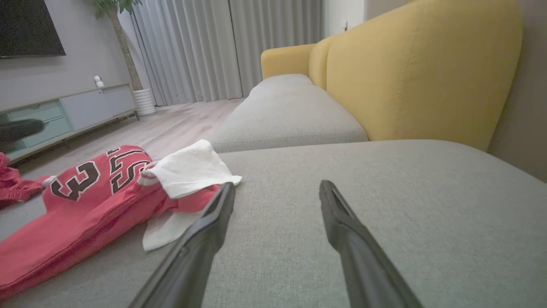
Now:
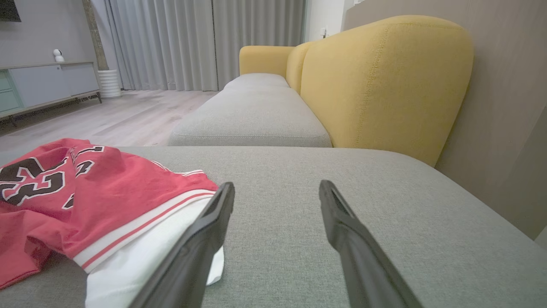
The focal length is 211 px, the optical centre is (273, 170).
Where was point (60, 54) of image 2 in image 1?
[100, 80]
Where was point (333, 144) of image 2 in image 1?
[369, 138]
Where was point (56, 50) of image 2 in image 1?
[96, 77]
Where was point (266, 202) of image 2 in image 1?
[314, 201]
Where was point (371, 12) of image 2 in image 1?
out of view
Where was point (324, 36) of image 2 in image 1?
[346, 28]
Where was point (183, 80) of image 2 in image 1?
[209, 91]
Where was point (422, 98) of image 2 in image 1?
[467, 79]
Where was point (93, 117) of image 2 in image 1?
[133, 134]
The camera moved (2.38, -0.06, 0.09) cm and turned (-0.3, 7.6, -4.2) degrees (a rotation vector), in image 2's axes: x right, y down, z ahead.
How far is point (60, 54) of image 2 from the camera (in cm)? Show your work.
Match in image 1: (100, 80)
Lens distortion: too large to triangulate
Depth ≈ 235.7 cm
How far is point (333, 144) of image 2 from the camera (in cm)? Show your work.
Match in image 1: (369, 138)
Lens distortion: small
Without the rotation = (369, 138) rotated by (0.3, -7.6, 4.2) degrees = (339, 144)
Parallax in x = 339 - 333 = 6 px, too small to triangulate
Depth ≈ 75.7 cm
